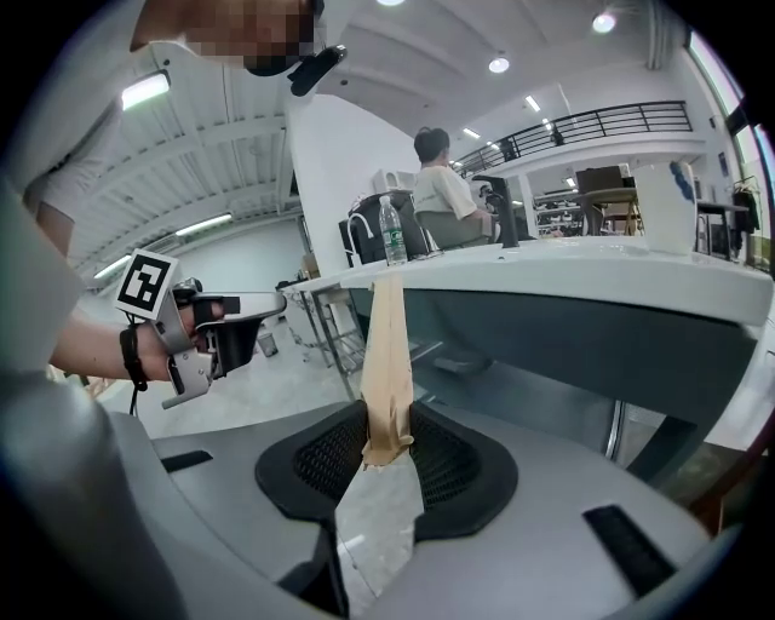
Can I get the width of the tan wooden stick? approximately 1.2 inches
Distance of the bottle seen at 389,216 relative to the tan wooden stick seen at 385,384? approximately 21.2 inches
The bottle is how far from the camera? approximately 20.7 inches
